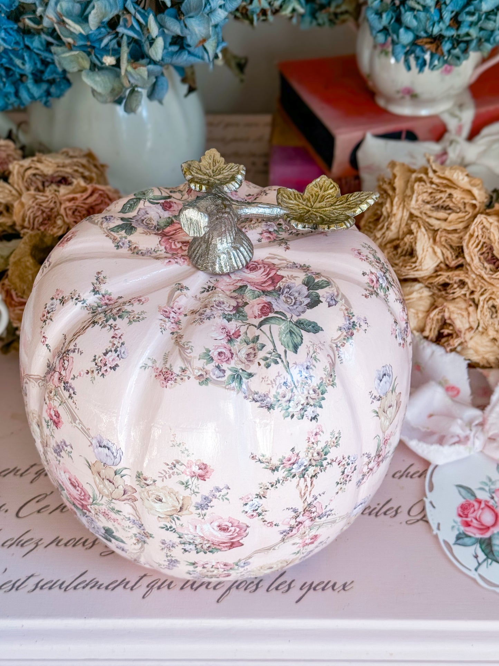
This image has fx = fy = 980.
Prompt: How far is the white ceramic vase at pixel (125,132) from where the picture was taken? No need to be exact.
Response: 71 cm

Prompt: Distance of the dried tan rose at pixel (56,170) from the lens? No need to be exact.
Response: 66 cm

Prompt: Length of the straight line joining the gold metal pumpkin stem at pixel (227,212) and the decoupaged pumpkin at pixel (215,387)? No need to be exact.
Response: 9 cm

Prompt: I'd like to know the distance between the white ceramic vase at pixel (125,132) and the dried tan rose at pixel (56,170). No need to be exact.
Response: 7 cm

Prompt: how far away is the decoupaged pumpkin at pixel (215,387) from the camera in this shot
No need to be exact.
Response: 47 cm

